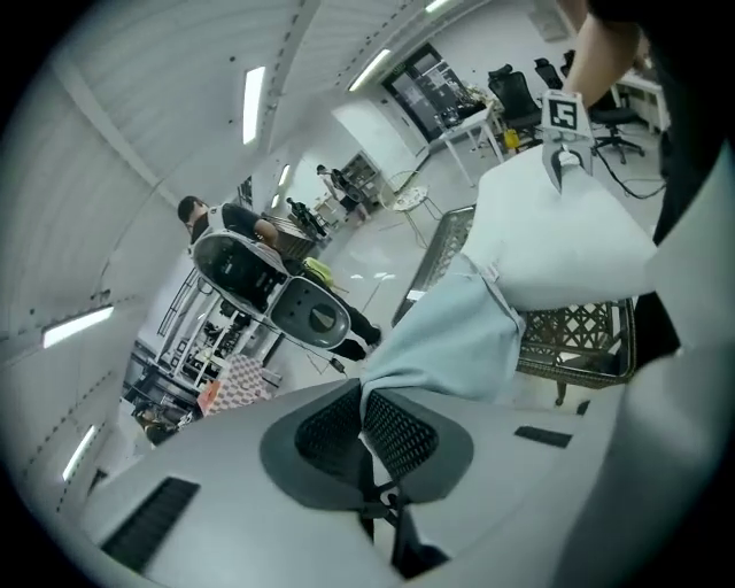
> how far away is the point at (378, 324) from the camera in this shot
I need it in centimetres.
Roughly 163 centimetres.
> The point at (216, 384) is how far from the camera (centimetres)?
The point at (216, 384) sits about 160 centimetres away.
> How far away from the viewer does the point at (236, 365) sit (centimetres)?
Estimated at 173 centimetres.
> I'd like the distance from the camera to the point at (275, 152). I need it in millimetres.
2912 millimetres.
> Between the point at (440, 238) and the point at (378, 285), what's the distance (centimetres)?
The distance is about 137 centimetres.
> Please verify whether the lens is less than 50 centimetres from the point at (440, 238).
no
